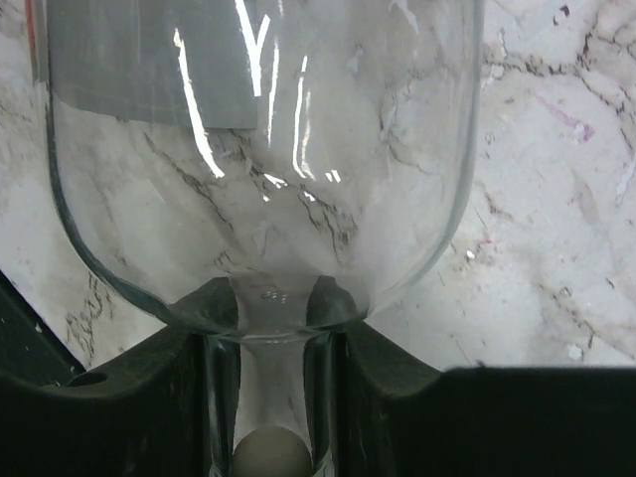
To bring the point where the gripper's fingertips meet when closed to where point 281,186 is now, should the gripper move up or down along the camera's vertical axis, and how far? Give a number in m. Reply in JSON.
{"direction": "up", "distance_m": 0.037}

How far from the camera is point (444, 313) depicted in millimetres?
156

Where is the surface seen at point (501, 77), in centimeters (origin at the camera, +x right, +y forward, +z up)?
(5.9, 14.3, 5.2)

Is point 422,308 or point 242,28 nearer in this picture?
point 242,28

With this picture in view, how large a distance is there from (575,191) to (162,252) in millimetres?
143

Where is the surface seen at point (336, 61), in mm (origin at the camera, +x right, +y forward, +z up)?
(6, 135, 55)

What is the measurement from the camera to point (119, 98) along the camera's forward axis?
139 mm

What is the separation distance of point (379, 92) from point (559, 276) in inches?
3.50

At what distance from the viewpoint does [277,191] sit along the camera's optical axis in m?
0.143

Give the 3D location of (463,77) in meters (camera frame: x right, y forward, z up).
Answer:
(0.047, 0.141, 0.052)

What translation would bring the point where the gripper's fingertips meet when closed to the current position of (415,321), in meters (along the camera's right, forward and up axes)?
(0.049, 0.008, -0.010)

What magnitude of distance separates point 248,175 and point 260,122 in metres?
0.017

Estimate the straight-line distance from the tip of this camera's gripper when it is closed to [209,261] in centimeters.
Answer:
2.6

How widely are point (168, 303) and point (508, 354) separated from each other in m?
0.123

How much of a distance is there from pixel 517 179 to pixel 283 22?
92 millimetres

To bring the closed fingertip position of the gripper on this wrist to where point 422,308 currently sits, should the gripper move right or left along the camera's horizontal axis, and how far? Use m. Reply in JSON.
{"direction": "right", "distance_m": 0.051}

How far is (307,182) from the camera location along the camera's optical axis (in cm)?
14.2

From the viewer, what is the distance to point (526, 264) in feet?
0.501

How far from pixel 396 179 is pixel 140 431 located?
11.0cm

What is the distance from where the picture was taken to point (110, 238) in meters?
0.150

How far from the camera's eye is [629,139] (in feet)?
0.479

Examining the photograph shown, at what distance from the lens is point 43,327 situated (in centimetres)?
15.8

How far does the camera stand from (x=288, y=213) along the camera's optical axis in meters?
0.145
